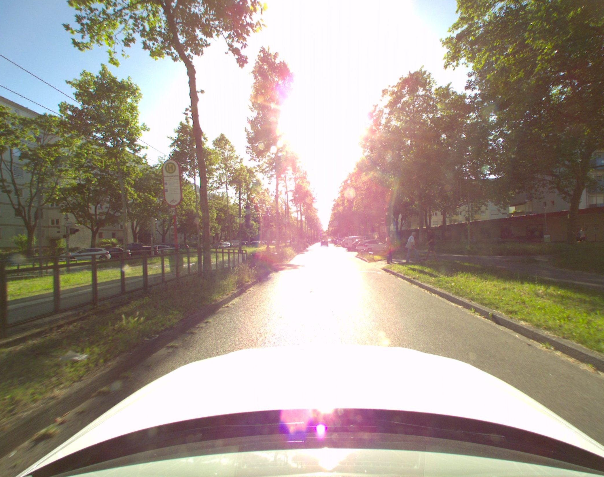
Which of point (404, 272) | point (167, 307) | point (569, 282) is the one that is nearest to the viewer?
point (167, 307)

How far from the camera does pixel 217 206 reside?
73273mm

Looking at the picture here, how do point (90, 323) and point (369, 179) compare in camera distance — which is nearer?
point (90, 323)

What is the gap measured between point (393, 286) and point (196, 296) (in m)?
5.79

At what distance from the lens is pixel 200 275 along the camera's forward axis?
863cm

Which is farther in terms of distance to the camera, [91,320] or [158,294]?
[158,294]

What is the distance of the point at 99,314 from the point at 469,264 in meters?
12.3

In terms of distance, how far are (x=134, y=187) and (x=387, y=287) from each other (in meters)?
40.7

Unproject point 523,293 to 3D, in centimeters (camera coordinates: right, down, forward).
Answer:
(497, 121, 595)

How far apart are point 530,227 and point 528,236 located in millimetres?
2019

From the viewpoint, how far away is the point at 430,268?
11.1 metres

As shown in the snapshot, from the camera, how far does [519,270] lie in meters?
9.96

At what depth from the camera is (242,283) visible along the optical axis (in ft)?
29.1

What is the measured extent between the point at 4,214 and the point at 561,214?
69.4 m

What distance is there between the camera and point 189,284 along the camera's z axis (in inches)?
304

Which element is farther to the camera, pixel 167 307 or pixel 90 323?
pixel 167 307

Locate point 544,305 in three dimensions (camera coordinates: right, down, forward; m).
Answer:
(4.47, 1.22, 4.86)

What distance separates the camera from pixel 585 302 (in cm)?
484

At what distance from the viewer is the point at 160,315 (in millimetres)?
4906

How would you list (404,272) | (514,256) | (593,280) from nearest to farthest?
1. (593,280)
2. (404,272)
3. (514,256)

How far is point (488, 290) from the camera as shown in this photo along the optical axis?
21.6 ft

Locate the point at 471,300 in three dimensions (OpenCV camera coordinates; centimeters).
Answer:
(373, 136, 592)

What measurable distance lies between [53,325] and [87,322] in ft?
1.31
